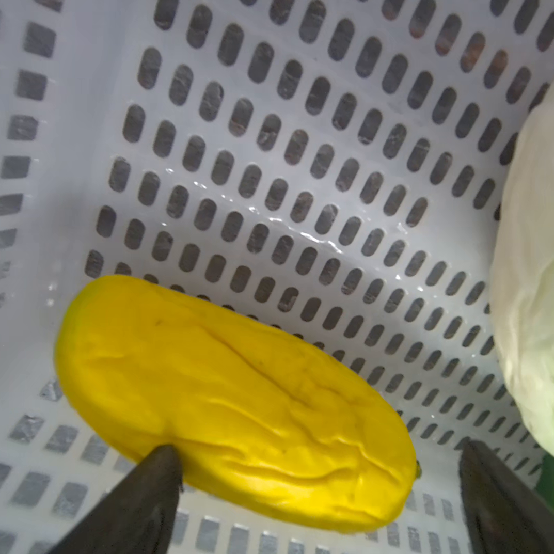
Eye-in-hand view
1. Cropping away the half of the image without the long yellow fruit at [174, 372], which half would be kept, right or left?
Left
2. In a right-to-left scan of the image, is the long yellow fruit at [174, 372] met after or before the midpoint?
After
